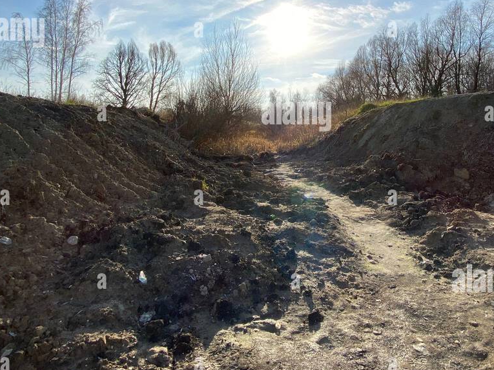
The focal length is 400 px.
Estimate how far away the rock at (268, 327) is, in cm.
412.5
